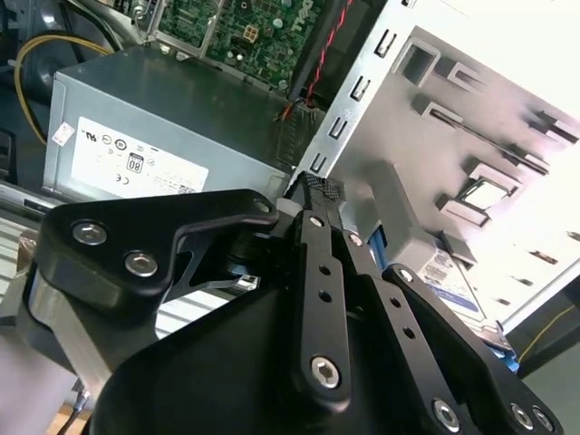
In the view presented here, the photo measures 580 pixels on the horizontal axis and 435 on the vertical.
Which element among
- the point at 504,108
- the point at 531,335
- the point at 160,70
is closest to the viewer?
the point at 160,70

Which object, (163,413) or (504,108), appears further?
(504,108)

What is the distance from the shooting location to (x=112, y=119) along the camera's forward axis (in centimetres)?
20.1

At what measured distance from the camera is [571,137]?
323mm

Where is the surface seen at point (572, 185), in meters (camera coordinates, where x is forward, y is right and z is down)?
(0.382, 0.306, -0.032)

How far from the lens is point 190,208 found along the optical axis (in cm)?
9.8

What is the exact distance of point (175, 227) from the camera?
0.089 metres

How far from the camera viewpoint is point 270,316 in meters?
0.084

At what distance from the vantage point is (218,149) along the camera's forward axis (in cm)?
20.8

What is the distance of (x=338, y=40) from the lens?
0.172 meters

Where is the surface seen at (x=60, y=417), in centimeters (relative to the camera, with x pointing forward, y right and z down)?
(40.6, -26.2, 23.2)

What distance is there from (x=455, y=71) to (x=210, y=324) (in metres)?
0.308

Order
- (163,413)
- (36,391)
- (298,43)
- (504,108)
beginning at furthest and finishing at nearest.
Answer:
(36,391) → (504,108) → (298,43) → (163,413)

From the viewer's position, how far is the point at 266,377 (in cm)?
6.8

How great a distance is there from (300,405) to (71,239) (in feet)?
0.178

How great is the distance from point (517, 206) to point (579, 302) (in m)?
1.402

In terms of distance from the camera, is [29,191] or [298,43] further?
[298,43]

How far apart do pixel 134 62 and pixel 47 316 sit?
0.713 ft

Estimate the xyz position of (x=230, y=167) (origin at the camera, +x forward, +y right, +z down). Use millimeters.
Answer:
(213, -34, -28)

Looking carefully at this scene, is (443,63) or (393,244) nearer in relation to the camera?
(393,244)

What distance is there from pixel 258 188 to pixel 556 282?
444mm

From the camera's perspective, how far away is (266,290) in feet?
0.306

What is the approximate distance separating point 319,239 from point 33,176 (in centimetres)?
21.4
